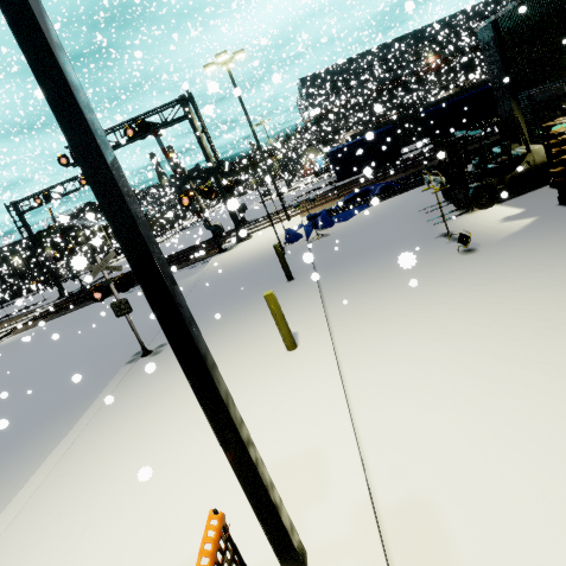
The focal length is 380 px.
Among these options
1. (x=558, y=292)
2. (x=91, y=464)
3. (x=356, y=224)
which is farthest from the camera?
(x=356, y=224)

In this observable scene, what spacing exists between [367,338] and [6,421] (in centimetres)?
616

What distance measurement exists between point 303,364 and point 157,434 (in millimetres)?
2549

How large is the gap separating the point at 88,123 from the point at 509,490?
433 cm

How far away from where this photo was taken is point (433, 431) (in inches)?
169

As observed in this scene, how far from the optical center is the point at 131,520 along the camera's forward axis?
4.80 meters

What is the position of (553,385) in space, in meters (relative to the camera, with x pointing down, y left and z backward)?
(1.09, -2.94, -4.19)

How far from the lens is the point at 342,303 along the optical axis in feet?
28.1

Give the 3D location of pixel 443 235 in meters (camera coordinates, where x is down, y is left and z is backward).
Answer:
(-1.31, -4.31, -10.04)

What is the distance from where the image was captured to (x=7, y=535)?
5499 millimetres

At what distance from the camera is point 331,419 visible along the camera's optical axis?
494cm

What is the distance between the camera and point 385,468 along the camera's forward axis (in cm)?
415

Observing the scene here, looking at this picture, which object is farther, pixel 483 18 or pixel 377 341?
pixel 483 18

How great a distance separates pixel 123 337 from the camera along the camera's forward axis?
545 inches

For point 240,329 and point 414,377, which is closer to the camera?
point 414,377

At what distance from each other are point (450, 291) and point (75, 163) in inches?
858

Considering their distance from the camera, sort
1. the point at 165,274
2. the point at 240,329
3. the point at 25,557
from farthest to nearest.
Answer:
1. the point at 240,329
2. the point at 25,557
3. the point at 165,274

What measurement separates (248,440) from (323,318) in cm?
491

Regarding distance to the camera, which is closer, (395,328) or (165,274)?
(165,274)

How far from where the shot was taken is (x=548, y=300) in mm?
5575

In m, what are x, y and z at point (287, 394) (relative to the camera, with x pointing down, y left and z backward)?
(1.63, -0.08, -5.84)

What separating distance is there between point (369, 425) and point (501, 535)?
5.90 ft

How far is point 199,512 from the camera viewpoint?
14.6 feet
